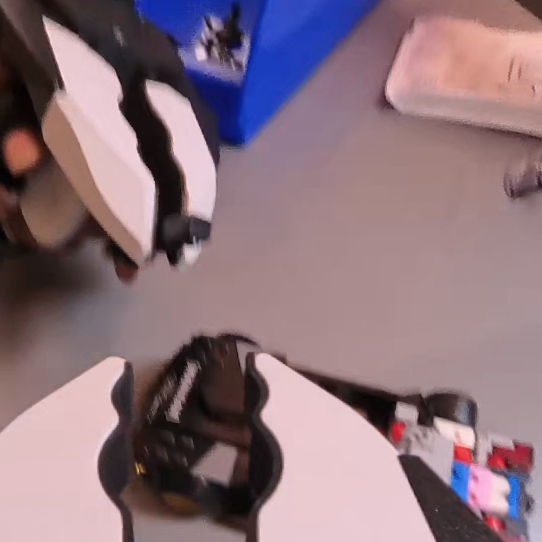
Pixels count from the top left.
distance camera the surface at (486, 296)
Roughly 303 mm
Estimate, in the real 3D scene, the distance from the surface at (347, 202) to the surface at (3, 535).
Roughly 298 mm
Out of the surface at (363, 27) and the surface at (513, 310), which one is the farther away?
The surface at (363, 27)
